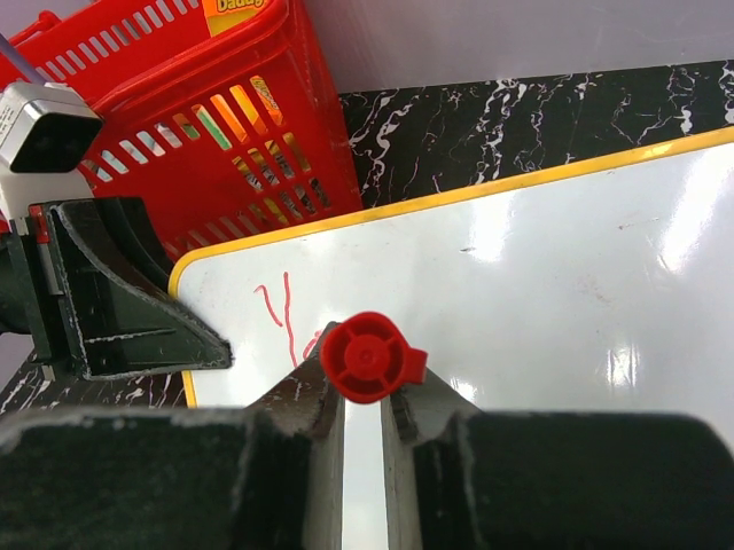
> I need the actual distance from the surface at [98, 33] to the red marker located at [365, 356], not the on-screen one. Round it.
The surface at [98, 33] and the red marker located at [365, 356] are 24in apart.
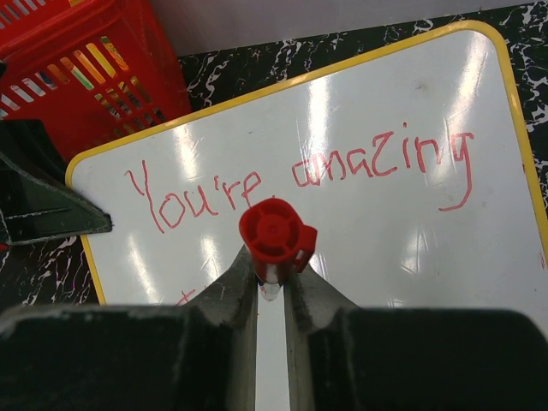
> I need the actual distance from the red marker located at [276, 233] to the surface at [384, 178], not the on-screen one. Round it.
The red marker located at [276, 233] and the surface at [384, 178] are 7in apart.
